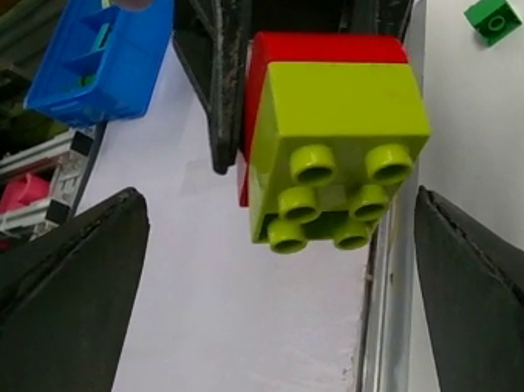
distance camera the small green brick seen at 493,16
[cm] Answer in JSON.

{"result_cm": 47.9}

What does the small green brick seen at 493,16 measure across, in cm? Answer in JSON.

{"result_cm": 3.1}

